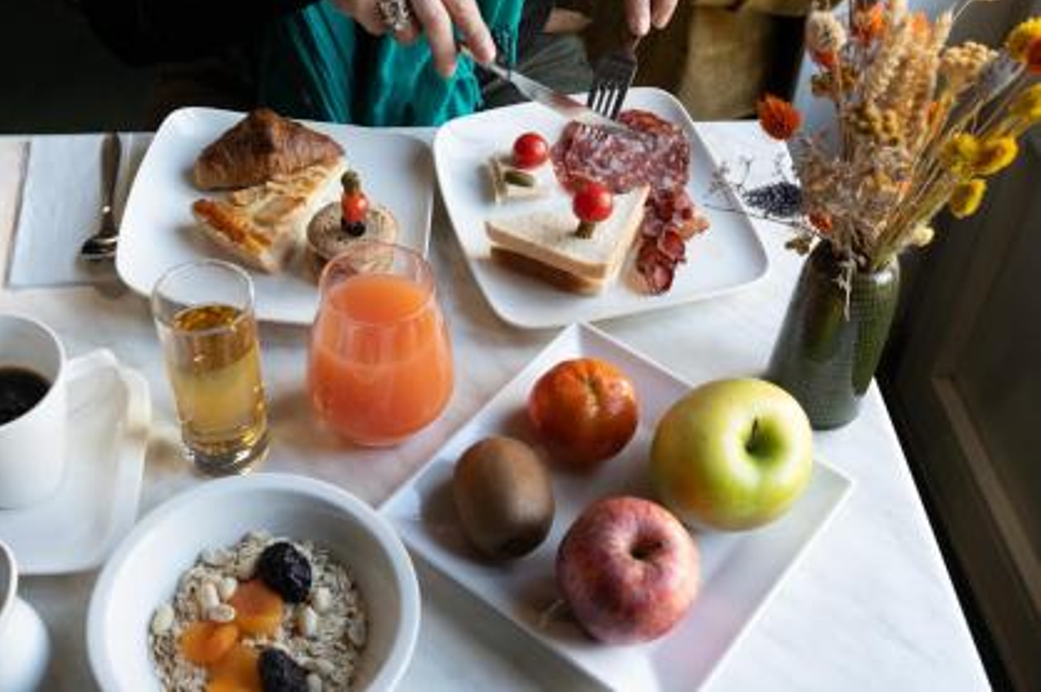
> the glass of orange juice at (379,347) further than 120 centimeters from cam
No.
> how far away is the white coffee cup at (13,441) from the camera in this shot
84.1 centimeters.
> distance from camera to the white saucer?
86.9 centimeters.
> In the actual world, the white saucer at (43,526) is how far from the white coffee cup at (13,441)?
5.5 centimeters.
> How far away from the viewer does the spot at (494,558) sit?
85.8 centimeters.
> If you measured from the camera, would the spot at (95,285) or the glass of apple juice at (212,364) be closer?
The glass of apple juice at (212,364).
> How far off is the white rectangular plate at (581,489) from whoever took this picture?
90.5 centimeters.
